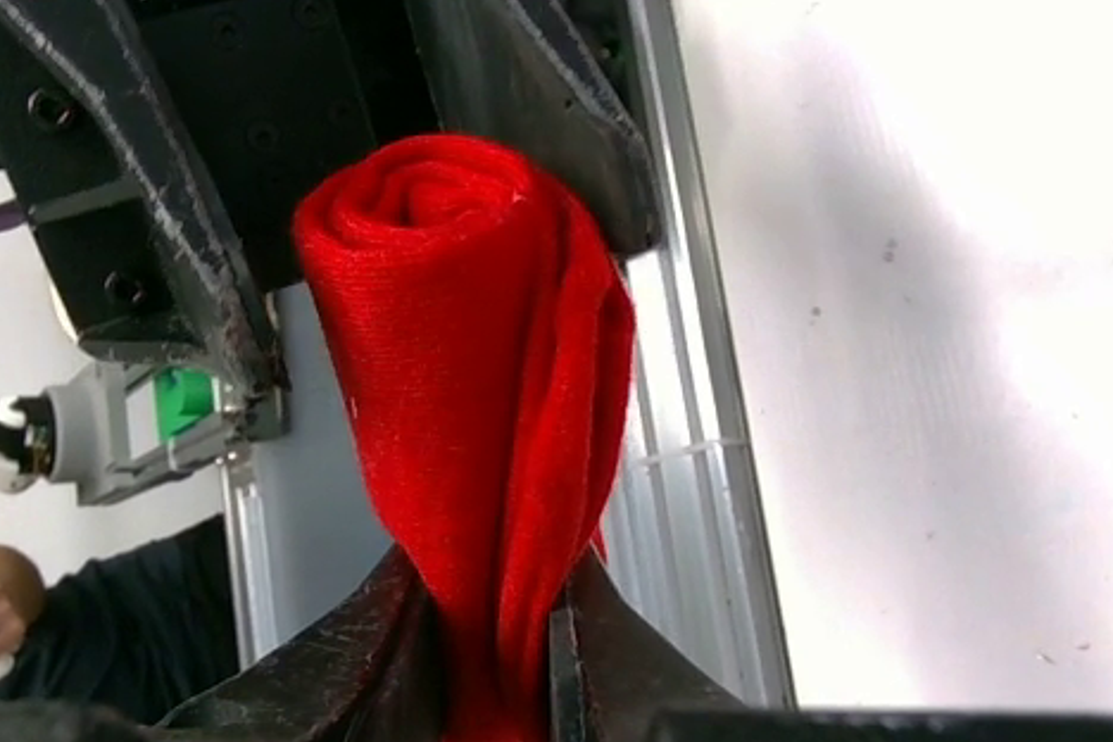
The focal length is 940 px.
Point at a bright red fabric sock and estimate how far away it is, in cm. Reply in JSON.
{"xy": [462, 277], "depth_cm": 9.7}
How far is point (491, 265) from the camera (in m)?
0.097
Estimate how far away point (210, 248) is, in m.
0.102
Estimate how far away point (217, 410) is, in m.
0.853
